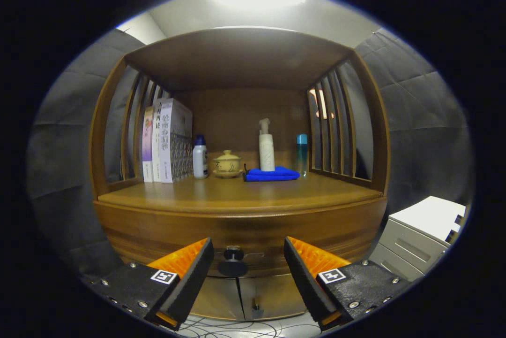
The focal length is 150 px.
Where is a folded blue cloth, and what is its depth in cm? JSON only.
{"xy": [272, 175], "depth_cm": 37.4}
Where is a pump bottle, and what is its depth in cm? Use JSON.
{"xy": [266, 146], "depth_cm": 44.3}
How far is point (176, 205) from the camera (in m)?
0.205
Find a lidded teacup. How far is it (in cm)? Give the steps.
Position in the image: (226, 164)
Edge pixels: (215, 164), (240, 164)
Apparent span = 240 − 215 = 25 px
Real span ≈ 7.0 cm
Depth = focal length × real span / apparent span = 150 × 7.0 / 25 = 42.0 cm
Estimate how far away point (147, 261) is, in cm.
19.4
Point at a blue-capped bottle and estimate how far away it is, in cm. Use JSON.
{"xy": [302, 154], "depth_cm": 44.7}
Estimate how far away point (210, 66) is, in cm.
31.9
